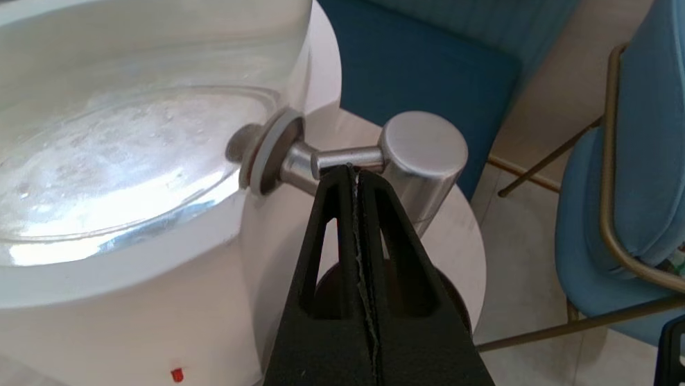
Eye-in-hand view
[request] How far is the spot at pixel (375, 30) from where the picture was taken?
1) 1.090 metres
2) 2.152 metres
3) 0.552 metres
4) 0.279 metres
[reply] 1)
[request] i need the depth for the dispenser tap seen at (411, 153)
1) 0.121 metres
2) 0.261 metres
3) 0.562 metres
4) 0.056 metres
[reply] 1)
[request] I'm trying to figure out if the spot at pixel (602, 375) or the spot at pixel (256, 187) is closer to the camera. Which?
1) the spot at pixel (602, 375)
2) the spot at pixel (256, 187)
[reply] 2)
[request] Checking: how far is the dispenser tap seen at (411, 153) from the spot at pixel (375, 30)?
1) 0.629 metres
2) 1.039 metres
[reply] 2)
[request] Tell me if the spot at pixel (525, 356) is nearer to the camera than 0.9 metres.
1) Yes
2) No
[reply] 2)
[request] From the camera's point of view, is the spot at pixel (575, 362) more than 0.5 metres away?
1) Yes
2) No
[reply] 1)
